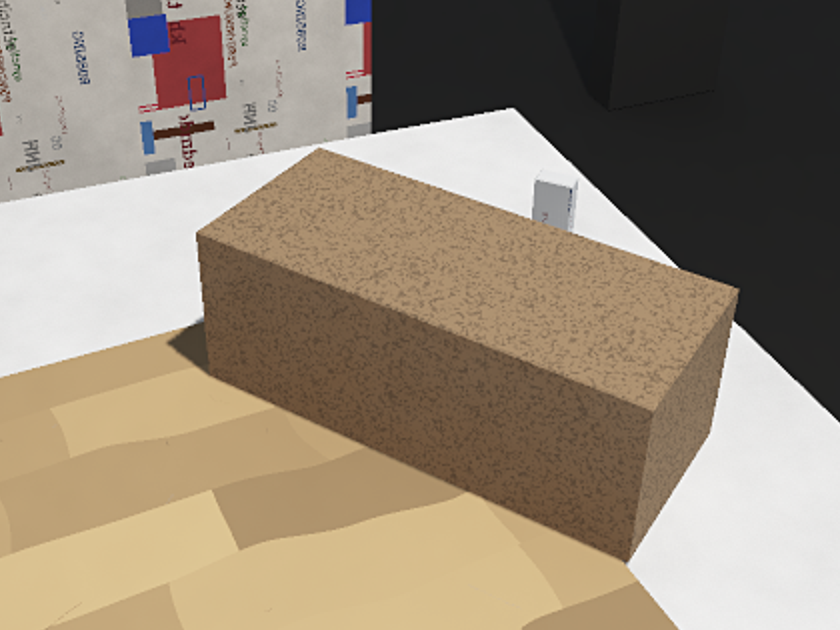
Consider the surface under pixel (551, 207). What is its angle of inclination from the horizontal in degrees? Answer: 90
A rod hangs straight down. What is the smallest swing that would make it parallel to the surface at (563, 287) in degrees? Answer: 90
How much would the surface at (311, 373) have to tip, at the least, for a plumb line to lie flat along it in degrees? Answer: 0
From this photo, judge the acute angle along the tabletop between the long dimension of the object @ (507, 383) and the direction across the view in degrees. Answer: 32
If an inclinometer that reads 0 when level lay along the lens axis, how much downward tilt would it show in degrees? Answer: 37
